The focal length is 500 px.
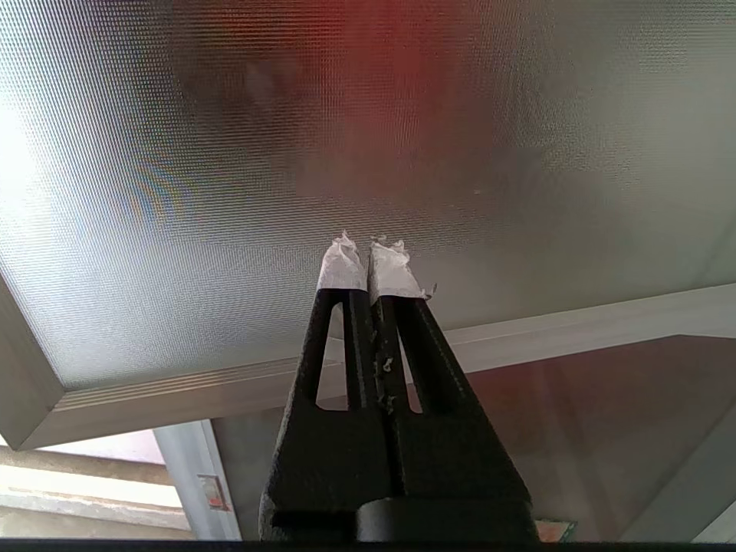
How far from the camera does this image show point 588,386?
443 millimetres

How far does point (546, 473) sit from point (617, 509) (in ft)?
0.356

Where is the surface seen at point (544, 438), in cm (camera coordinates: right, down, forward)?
(17.0, 15.8, 49.7)

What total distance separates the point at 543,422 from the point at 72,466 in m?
1.004

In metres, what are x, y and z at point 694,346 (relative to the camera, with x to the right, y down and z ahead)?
(0.251, 0.054, 0.405)

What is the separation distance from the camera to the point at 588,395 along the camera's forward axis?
0.450 m

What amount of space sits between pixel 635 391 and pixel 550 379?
0.238 feet

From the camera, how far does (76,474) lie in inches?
39.85

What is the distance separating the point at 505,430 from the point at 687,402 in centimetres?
15.3

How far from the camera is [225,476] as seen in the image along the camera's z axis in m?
0.588

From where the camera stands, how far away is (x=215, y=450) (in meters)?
0.553

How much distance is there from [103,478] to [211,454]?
63.9 centimetres

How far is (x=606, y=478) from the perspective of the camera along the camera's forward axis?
0.532 metres

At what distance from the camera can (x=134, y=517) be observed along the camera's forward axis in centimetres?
109.3

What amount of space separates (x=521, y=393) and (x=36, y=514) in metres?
1.216

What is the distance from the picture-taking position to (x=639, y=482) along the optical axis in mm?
533

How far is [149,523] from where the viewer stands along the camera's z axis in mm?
1102

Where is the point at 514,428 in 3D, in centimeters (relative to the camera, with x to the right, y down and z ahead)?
(14.0, 14.7, 49.1)
